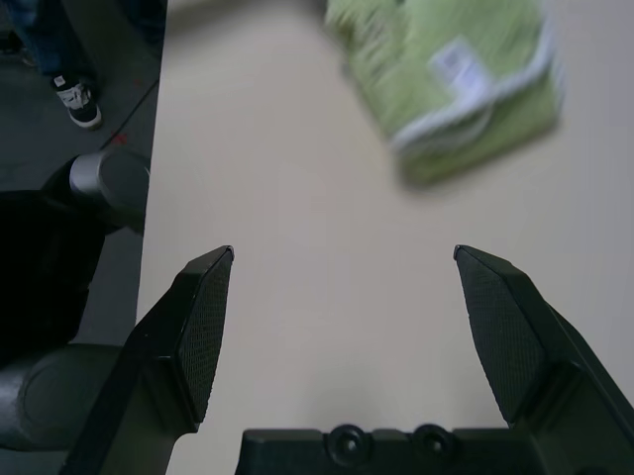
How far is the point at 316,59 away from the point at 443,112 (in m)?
0.12

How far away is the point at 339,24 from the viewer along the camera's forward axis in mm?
288

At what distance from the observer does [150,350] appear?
83mm

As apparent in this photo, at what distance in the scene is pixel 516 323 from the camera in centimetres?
8.6

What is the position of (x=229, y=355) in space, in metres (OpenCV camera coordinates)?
(-0.052, 0.076, 0.251)

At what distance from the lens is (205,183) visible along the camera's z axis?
296 millimetres

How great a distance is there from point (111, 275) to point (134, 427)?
4.060 feet

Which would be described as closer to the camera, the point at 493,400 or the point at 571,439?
the point at 571,439

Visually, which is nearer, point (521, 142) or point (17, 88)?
point (521, 142)

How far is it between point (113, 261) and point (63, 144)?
52.4cm

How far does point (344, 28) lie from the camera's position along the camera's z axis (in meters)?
0.29

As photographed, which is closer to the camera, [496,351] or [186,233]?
[496,351]

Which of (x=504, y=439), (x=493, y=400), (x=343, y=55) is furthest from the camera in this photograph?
(x=343, y=55)

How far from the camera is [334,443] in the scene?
6.0 centimetres

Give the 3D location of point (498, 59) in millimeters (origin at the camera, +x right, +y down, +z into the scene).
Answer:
(120, -114, 247)

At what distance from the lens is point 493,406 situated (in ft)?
0.70

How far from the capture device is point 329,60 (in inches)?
12.07

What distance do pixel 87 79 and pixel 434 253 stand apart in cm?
144.5

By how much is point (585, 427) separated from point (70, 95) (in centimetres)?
152.1

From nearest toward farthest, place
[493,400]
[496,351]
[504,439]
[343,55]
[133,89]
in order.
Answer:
[504,439]
[496,351]
[493,400]
[343,55]
[133,89]

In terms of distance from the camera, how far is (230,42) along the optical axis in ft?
1.10

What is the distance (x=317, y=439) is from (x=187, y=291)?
0.05 m

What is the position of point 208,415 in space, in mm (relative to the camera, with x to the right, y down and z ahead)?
(-64, 110, 241)
